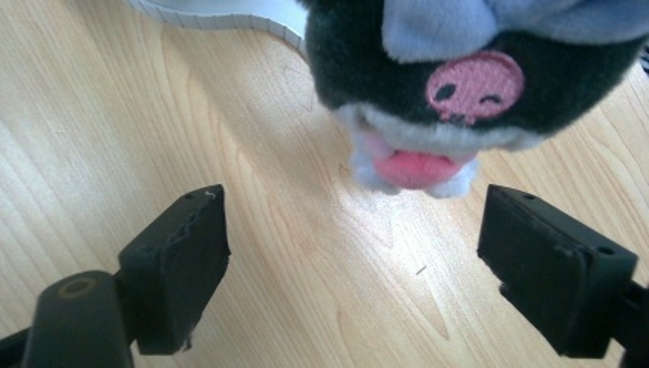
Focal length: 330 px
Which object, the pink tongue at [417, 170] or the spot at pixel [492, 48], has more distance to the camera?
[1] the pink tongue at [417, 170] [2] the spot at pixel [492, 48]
1
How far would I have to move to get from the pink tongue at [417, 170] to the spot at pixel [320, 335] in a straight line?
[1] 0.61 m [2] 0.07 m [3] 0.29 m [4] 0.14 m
4
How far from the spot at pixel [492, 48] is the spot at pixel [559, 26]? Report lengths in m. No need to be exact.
0.01 m
